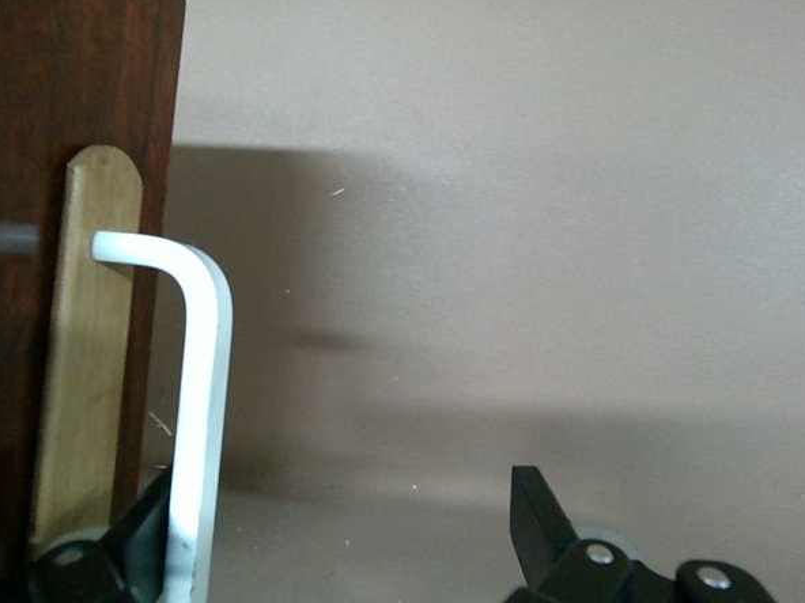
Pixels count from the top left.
Before approaching the white bar handle, how far must I move horizontally and vertically to be lined up? 31 mm to the left, 67 mm up
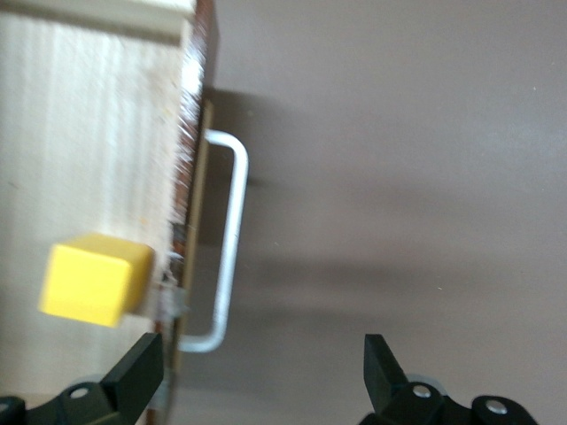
Before approaching the yellow block, how far must I move horizontally and vertically to be lined up? 117 mm to the left, 17 mm up
